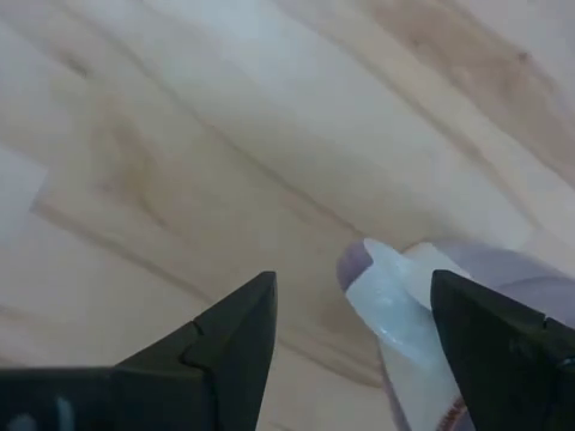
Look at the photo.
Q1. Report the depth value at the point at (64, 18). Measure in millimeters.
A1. 161 mm

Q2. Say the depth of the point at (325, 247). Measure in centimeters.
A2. 19 cm

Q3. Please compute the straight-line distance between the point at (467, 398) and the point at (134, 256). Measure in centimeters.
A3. 16 cm

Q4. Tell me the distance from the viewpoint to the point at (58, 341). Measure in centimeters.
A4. 20 cm

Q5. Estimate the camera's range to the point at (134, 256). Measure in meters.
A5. 0.19 m

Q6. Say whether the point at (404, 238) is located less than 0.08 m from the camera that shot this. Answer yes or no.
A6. no

